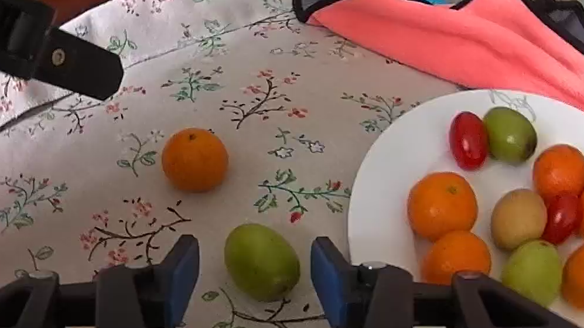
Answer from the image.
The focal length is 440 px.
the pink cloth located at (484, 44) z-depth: 25.8 cm
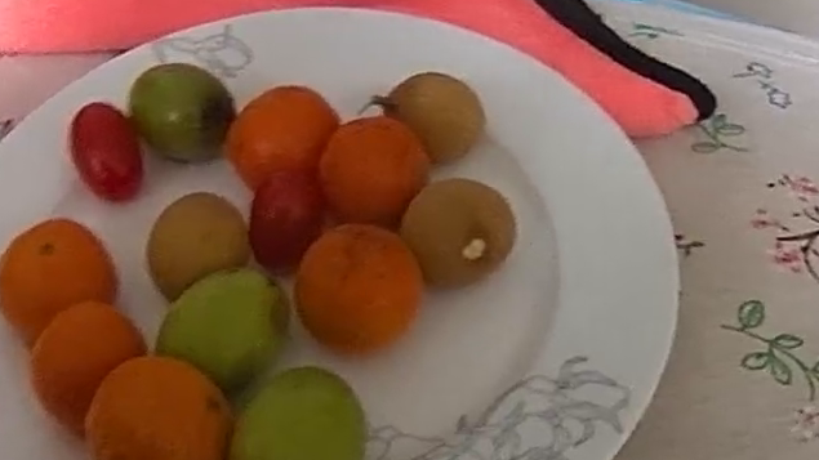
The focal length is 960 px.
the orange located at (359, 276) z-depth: 21.8 cm
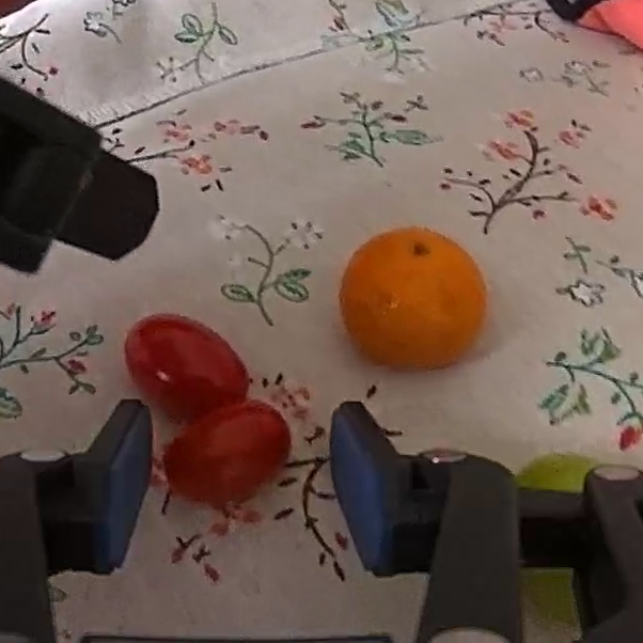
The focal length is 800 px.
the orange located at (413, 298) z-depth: 16.9 cm
